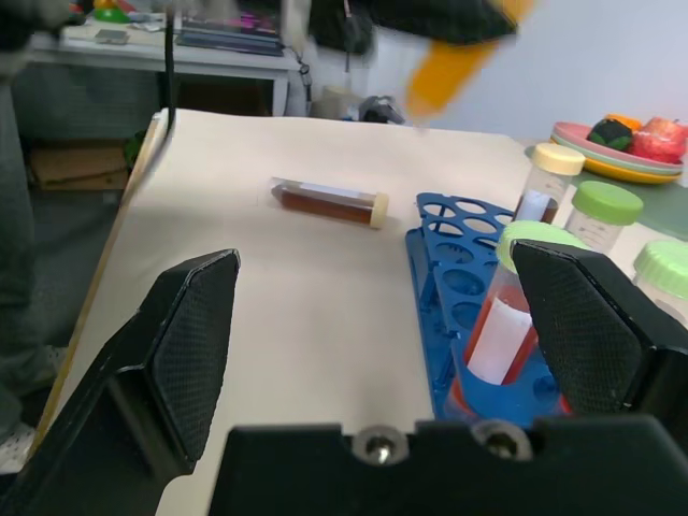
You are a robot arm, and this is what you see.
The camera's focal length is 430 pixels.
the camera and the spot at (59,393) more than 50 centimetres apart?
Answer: nope
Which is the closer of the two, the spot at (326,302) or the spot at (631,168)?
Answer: the spot at (326,302)
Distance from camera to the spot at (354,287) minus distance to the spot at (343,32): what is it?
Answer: 11.4 centimetres
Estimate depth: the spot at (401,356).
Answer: 26.2 centimetres
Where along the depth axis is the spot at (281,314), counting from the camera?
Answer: 28.0 centimetres
